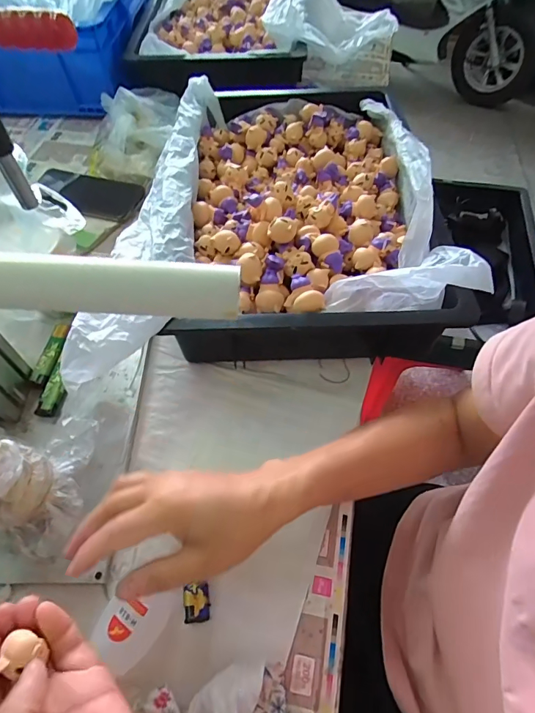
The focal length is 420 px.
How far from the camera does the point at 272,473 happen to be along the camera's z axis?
1.034 feet

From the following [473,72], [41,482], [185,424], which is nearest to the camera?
[41,482]

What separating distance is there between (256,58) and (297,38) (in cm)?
9.4

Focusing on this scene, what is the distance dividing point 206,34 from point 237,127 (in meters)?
0.308

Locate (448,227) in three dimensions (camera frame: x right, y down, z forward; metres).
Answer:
(0.369, -0.263, 0.856)

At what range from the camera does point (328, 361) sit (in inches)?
18.60

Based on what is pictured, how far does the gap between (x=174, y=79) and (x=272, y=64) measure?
0.572ft

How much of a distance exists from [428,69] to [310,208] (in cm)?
209.2

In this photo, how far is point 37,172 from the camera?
67.5 centimetres

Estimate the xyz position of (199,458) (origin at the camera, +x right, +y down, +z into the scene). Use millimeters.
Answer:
(-68, 102, 422)

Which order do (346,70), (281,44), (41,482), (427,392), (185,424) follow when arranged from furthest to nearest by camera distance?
(427,392)
(346,70)
(281,44)
(185,424)
(41,482)

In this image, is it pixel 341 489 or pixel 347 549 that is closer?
pixel 341 489

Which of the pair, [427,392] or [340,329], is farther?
[427,392]

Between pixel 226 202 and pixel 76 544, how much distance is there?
41.4cm

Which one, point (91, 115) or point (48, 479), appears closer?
point (48, 479)

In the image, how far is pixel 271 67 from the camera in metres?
0.737

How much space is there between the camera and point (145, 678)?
312 millimetres

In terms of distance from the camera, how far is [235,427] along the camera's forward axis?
439mm

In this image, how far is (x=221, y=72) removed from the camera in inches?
28.82

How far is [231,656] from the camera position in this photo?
32.5 centimetres

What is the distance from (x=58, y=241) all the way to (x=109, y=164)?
28.5 centimetres

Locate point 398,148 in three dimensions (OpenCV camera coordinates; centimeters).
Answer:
(16.7, -26.6, 53.6)

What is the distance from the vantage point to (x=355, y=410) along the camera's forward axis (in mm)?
444
